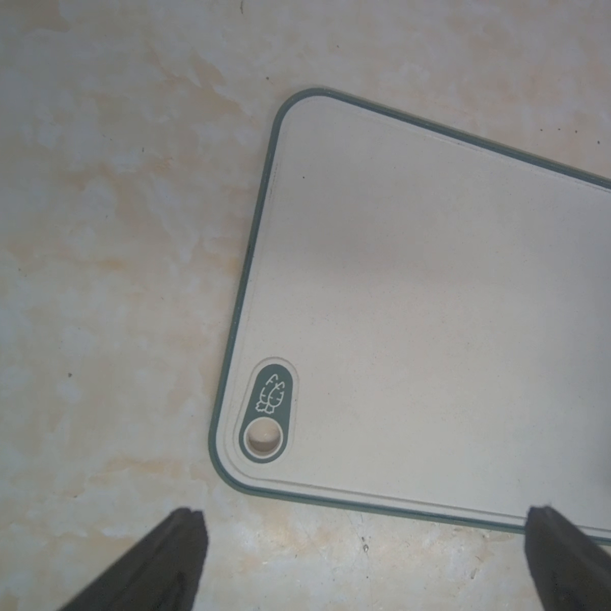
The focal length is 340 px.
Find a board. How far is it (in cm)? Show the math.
Position in the image: (435, 317)
Opposite edges: (440, 520), (515, 150)
Size in pixels = √((515 − 440)² + (520 − 150)²) = 378 px
True size ≈ 28.4 cm
Depth = focal length × true size / size in pixels = 340 × 28.4 / 378 = 25.5 cm
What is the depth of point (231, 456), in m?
0.24
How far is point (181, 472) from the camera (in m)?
0.24
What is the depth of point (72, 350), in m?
0.23
